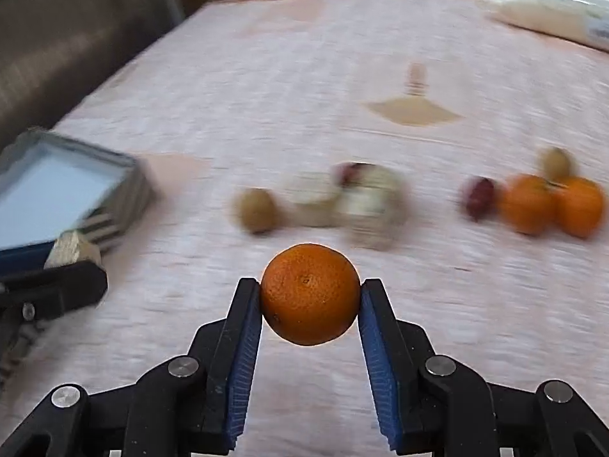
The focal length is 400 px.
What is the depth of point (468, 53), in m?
0.36
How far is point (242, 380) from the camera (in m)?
0.08
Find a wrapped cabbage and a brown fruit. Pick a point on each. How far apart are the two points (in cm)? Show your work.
Wrapped cabbage: pixel (600, 27), depth ≈ 30.1 cm
Brown fruit: pixel (258, 210), depth ≈ 22.8 cm
Offset in the image plane ≈ 38.7 cm
Depth offset = 30.1 - 22.8 = 7.3 cm
Total distance = √(offset in the image plane² + depth offset²) = √(38.7² + 7.3²) = 39.4 cm
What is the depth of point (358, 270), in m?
0.21
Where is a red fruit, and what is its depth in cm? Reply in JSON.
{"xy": [478, 196], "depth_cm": 20.9}
